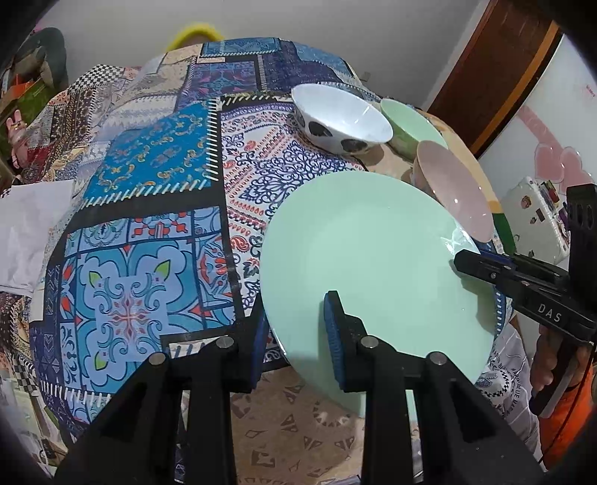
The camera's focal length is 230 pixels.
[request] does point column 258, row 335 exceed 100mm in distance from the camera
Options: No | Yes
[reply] No
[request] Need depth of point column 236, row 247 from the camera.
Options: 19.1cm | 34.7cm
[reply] 19.1cm
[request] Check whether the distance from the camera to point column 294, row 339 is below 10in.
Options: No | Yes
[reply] Yes
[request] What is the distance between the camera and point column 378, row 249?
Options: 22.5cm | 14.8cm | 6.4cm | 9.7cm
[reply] 14.8cm
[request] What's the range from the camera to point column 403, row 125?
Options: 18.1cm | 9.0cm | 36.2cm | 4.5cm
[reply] 36.2cm
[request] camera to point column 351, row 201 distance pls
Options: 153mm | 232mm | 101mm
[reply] 153mm
